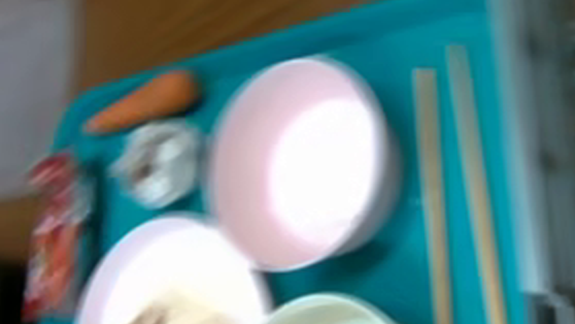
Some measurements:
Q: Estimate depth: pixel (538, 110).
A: approximately 26.2 centimetres
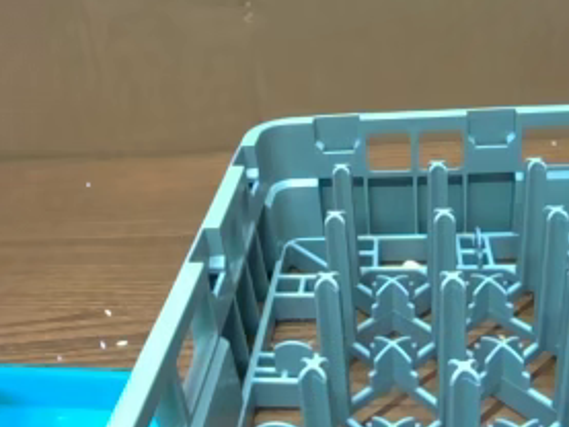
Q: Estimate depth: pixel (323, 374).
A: approximately 23.1 centimetres
